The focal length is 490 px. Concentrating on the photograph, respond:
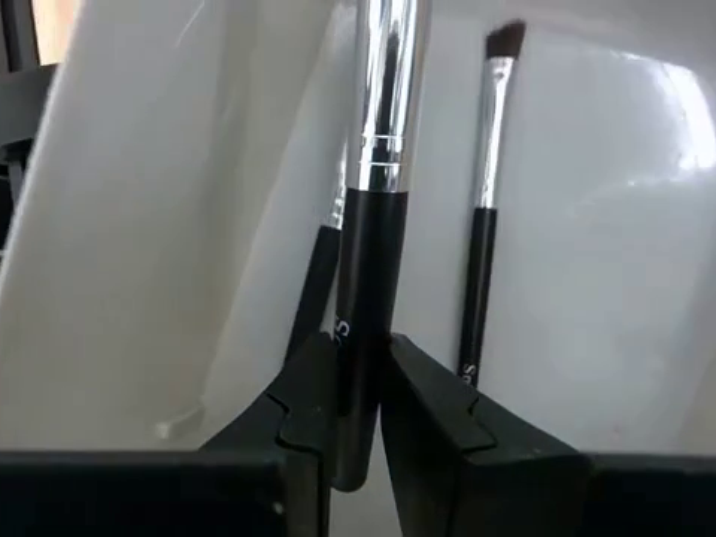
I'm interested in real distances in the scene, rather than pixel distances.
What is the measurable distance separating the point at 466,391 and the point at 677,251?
8.1 cm

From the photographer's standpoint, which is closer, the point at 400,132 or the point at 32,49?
the point at 400,132

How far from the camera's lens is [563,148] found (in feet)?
0.432

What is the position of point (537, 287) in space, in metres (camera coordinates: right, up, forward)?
(0.047, -0.005, 0.132)

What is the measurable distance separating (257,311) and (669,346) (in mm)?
107

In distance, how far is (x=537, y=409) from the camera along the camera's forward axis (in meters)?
0.131

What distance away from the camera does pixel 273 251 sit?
0.143 m

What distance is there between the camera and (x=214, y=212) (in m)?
0.122

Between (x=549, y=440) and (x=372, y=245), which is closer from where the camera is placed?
(x=549, y=440)

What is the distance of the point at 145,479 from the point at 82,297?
66 mm

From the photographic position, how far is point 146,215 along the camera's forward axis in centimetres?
9.7

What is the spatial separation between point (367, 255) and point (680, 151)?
0.090 meters

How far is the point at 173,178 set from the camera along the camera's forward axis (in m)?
0.102

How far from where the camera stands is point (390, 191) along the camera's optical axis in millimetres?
88

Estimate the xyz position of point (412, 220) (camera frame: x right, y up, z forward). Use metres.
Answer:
(0.015, 0.014, 0.138)

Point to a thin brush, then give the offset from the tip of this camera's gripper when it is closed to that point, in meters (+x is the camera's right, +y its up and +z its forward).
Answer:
(367, 224), offset (0.002, 0.027, -0.020)

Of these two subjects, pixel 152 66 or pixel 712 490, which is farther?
pixel 152 66

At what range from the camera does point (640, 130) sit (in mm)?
129
